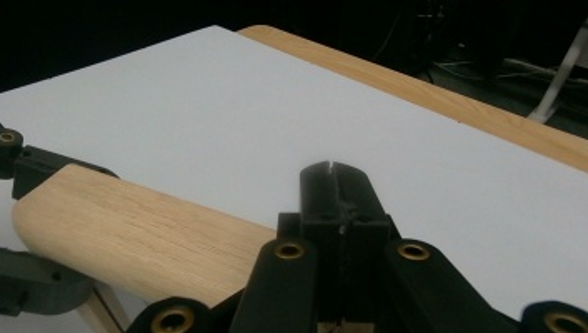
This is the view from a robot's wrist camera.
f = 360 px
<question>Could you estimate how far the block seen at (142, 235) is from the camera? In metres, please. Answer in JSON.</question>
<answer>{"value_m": 0.107}</answer>
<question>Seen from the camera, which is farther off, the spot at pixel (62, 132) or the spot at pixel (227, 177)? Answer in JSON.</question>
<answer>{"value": "spot at pixel (62, 132)"}</answer>
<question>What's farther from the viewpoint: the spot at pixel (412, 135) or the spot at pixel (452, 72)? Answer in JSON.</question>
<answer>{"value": "spot at pixel (452, 72)"}</answer>
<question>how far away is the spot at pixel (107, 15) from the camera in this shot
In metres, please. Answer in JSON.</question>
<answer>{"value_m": 0.975}</answer>
